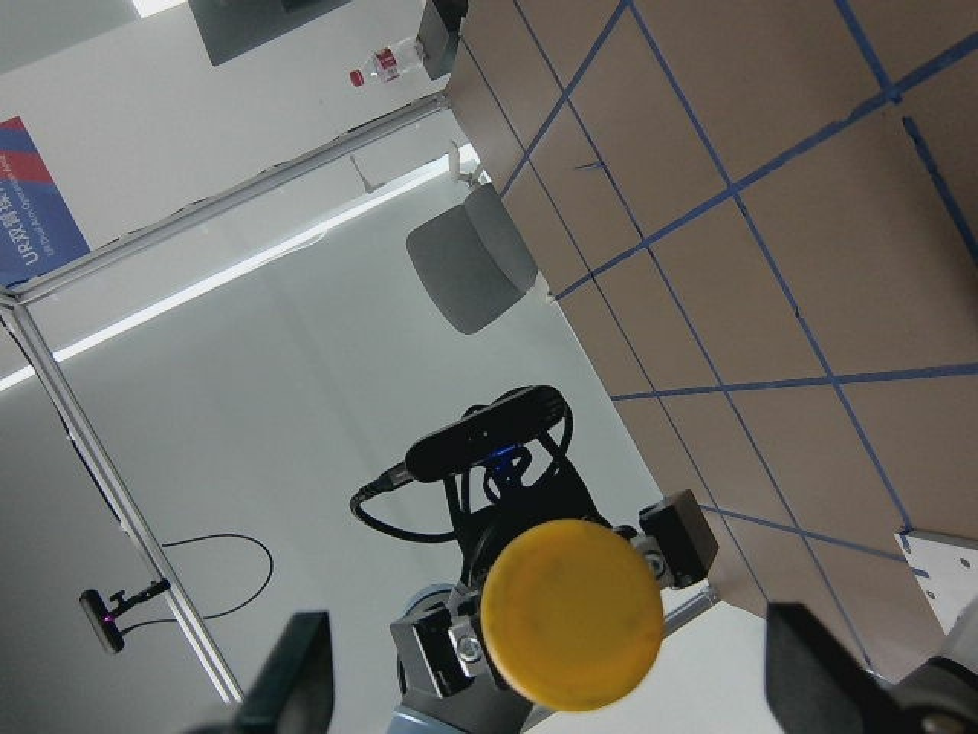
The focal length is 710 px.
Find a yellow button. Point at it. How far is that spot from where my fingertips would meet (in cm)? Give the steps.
Where the fingertips would meet: at (544, 623), depth ≈ 16.0 cm
Yellow button: at (572, 603), depth ≈ 17.0 cm
Forward = object depth - fingertip depth = 17.0 - 16.0 = 1.0 cm
Right of the fingertips ≈ 0.7 cm
Down from the fingertips ≈ -0.1 cm
Total distance = sqrt(forward^2 + right^2 + down^2) = sqrt(1.0^2 + 0.7^2 + (-0.1)^2) = 1.2 cm
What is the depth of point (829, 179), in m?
0.647
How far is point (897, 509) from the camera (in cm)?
80.2
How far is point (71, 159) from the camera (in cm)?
248.6
